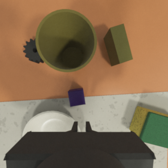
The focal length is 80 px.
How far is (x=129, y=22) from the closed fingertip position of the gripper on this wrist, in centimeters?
22.1

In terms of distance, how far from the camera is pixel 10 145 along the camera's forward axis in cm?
17.7

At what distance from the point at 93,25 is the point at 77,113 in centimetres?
18.5

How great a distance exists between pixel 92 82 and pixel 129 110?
10.4cm

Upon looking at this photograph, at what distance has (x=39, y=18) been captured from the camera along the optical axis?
0.161m

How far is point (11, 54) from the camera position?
164mm

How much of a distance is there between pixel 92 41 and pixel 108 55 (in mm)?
82

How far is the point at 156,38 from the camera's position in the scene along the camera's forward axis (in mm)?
176

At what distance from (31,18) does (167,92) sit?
0.324 m

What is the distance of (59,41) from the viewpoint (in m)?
0.132

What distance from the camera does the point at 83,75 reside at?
174 mm

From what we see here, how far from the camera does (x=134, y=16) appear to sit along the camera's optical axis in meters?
0.170

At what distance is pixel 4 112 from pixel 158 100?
0.333 meters

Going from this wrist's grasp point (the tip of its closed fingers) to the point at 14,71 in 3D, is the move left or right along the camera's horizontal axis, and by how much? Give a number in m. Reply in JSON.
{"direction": "left", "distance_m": 0.137}

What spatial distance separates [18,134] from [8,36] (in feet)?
0.661

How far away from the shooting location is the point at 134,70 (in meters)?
0.179

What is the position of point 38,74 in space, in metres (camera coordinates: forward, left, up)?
(0.169, 0.094, 0.021)

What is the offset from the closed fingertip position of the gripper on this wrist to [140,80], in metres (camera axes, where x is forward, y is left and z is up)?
(0.049, -0.127, 0.074)

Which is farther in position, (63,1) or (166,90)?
(166,90)

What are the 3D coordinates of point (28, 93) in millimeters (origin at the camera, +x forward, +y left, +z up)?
(171, 115, -19)

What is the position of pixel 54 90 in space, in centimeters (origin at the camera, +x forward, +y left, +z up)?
(17.3, 6.2, -1.4)

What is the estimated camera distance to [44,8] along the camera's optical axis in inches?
6.30
